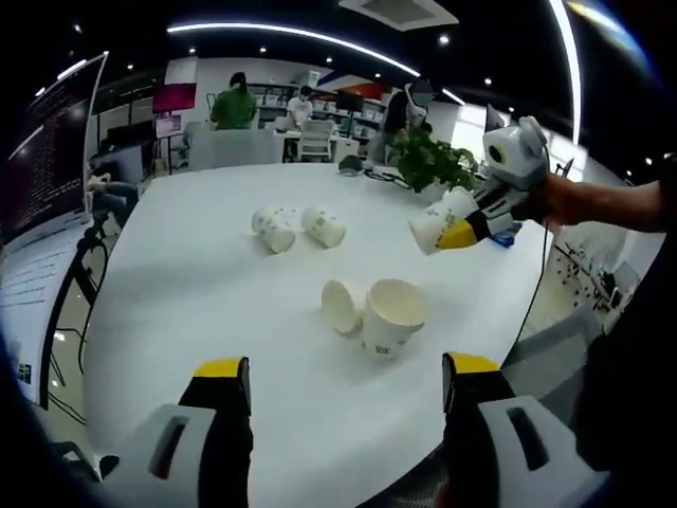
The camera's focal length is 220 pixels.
Asked which side of the plant at [426, 161] the white paper cup at [321, 224] is on, which answer would be a lie, left or right? Answer in JSON.
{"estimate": "right"}
Scanning the image from right to left, is the white paper cup at [321, 224] passed before the plant at [426, 161]? Answer in JSON.
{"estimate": "no"}
